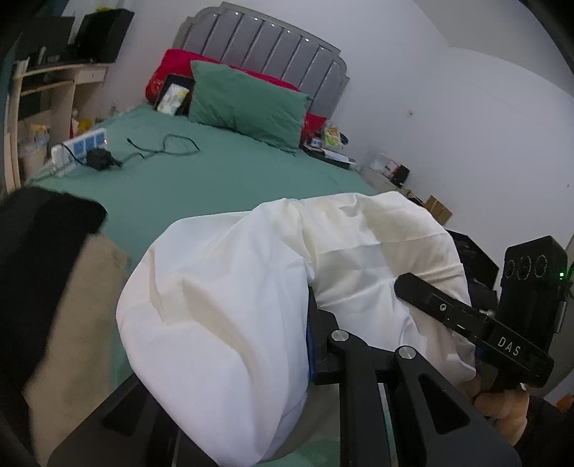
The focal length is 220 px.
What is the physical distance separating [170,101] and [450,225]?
7.855ft

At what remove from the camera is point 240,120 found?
3.243 feet

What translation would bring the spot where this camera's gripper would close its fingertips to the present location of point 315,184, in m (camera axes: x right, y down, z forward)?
(0.119, -0.233, 0.711)

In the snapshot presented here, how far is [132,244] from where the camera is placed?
275 millimetres

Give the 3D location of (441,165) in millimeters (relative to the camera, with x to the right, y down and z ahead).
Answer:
(1613, -718, 1770)

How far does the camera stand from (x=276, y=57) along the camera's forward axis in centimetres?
128.8

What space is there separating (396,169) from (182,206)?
2.316 m

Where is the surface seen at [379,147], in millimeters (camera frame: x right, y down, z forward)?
(1061, -972, 2174)

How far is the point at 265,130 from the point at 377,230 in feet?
3.449

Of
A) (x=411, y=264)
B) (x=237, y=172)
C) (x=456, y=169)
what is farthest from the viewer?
(x=456, y=169)

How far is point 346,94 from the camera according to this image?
168.1cm

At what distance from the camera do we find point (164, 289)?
7.3 centimetres

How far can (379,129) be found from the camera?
2.015m

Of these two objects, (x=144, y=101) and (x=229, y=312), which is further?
(x=144, y=101)

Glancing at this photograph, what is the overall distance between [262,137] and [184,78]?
1.881 feet

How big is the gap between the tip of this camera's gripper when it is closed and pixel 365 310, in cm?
5.0

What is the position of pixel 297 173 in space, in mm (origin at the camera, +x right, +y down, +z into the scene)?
(53, -243, 853)

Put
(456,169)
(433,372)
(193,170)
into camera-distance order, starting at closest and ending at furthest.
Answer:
(433,372) → (193,170) → (456,169)

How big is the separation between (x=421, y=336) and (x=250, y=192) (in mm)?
509

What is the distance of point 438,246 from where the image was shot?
0.134 m

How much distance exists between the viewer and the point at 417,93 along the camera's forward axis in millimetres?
1786

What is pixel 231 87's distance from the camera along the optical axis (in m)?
0.903

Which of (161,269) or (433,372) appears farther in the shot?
(161,269)

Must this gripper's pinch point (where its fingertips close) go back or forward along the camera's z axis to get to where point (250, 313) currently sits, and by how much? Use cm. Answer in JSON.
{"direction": "back", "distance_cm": 6.2}

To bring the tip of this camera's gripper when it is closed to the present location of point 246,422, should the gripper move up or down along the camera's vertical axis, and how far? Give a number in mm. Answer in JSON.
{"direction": "down", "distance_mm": 17}

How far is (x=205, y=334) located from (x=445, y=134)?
262.1 cm

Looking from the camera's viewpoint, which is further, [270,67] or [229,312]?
[270,67]
